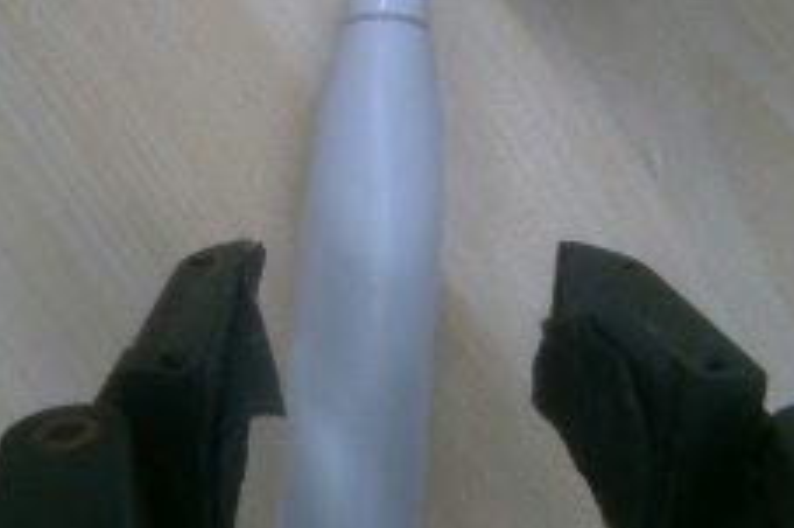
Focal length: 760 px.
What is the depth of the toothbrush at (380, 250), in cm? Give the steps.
Real size ≈ 2.3 cm
Edges: (303, 244), (436, 255)
Size in pixels = √((436 − 303)² + (255 − 244)²) = 133 px
Distance from the camera = focal length × real size / size in pixels = 760 × 2.3 / 133 = 13.1 cm
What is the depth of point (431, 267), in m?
0.132
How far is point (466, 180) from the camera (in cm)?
14.7
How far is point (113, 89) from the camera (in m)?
0.148
